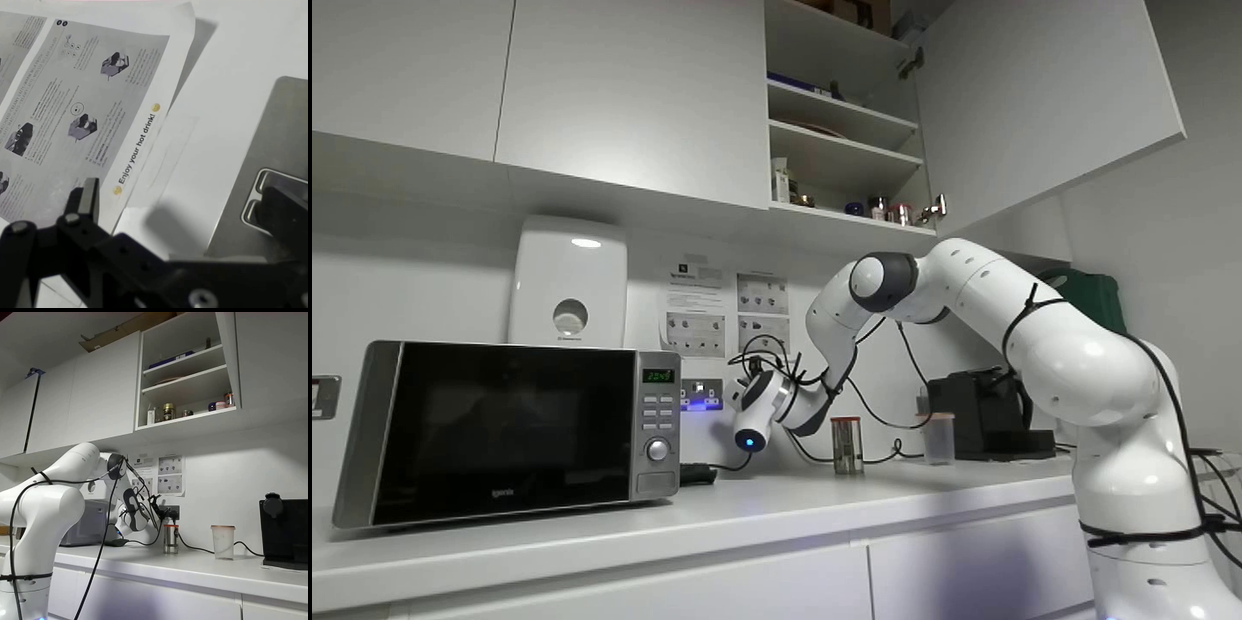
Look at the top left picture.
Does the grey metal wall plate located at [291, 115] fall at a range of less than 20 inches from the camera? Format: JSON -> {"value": true}
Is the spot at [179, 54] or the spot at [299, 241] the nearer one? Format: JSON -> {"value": "spot at [299, 241]"}
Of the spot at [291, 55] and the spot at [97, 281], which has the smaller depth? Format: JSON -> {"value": "spot at [97, 281]"}
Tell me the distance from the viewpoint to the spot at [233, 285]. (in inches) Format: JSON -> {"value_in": 3.3}
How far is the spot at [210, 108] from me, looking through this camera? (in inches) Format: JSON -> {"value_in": 7.7}
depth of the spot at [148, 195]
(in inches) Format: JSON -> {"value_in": 7.5}
